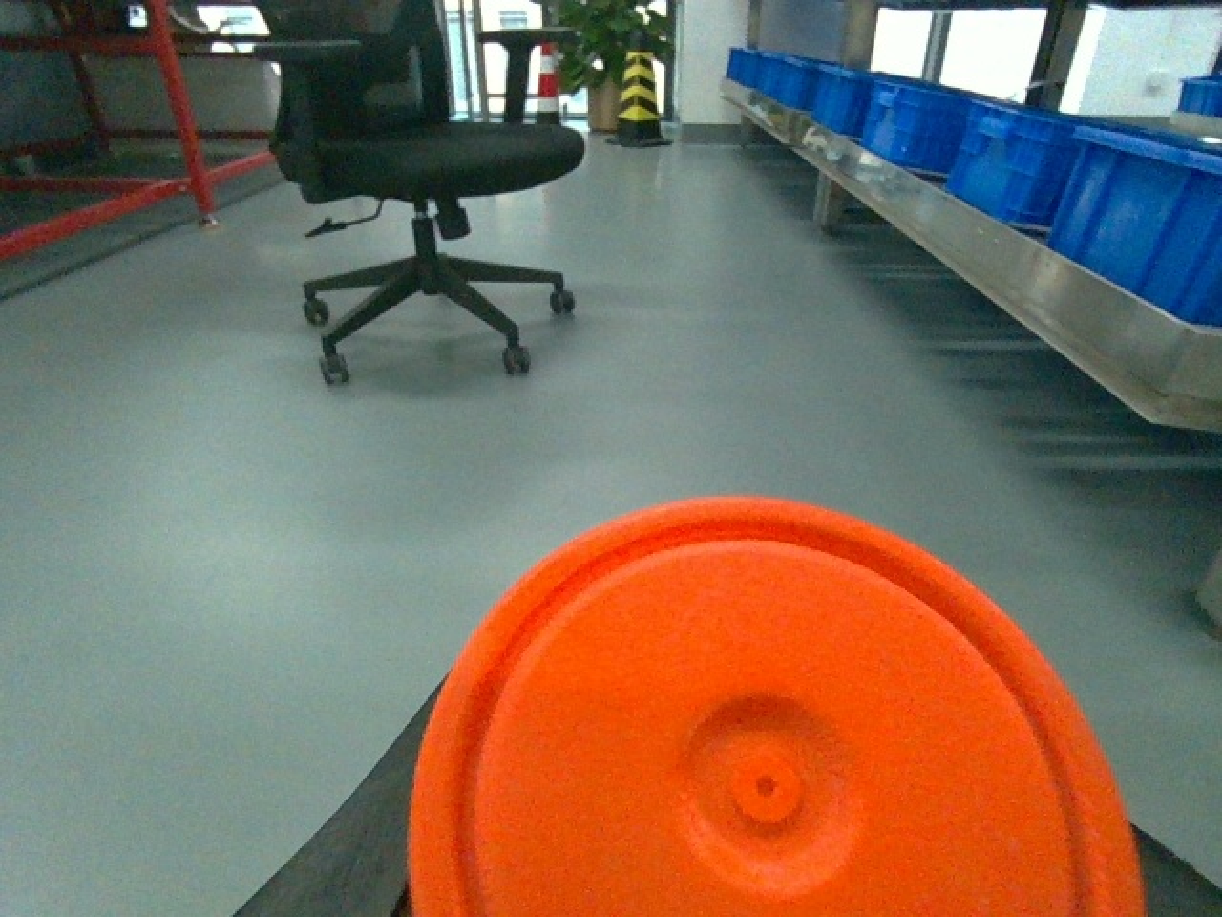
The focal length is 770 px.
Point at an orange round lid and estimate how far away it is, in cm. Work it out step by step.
Position in the image: (739, 705)
Edge pixels: (436, 707), (1075, 707)
Span in the image = 1075 − 436 = 639 px
Actual span ≈ 5.7 cm
Depth = focal length × actual span / span in the image = 770 × 5.7 / 639 = 6.9 cm
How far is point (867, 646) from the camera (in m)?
0.068
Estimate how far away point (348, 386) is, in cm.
153.9
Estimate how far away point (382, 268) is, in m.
1.769
